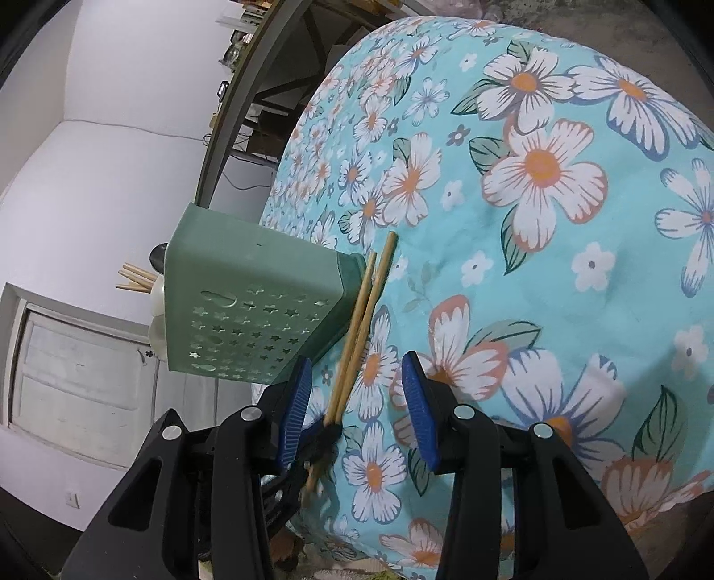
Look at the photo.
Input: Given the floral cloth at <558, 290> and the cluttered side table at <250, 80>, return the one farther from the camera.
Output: Farther: the cluttered side table
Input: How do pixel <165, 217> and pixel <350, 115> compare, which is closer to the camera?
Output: Pixel <350, 115> is the nearer one.
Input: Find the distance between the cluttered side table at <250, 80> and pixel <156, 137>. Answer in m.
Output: Roughly 1.908 meters.
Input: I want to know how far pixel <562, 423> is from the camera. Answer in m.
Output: 0.070 meters.
